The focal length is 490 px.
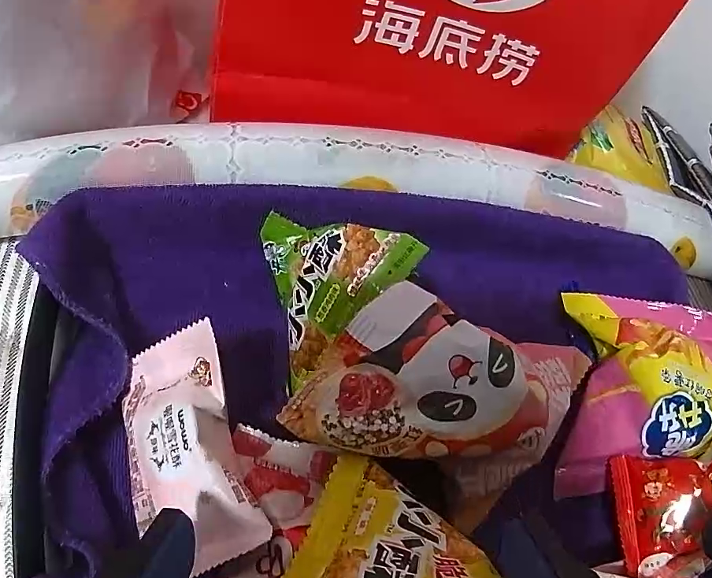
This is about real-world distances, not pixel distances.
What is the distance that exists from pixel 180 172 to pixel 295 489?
13.2 centimetres

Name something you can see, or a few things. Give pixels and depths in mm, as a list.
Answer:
- green packet (332, 272): 154 mm
- rolled fruit-print sheet (261, 157): 198 mm
- panda packet (419, 390): 129 mm
- pale pink packet (175, 437): 127 mm
- purple cloth (198, 248): 197 mm

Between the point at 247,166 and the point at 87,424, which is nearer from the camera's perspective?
the point at 87,424

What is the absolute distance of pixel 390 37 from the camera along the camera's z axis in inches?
8.63

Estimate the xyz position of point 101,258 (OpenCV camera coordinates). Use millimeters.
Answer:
(-101, -16, 176)

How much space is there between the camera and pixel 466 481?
137 mm

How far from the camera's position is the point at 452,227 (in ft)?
0.755

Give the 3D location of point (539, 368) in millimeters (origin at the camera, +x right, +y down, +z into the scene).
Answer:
(56, 23, 139)

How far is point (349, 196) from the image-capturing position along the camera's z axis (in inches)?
8.25

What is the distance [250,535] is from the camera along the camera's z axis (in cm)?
11.4

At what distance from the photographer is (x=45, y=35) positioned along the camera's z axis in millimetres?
154

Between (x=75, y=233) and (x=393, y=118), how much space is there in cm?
17.2

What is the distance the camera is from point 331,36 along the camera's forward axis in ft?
0.709

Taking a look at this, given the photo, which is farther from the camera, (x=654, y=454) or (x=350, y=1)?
(x=350, y=1)

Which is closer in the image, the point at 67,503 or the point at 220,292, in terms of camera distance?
the point at 67,503

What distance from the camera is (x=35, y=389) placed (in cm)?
12.9

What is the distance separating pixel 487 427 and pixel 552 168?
17.9cm

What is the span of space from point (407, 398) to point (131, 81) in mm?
206
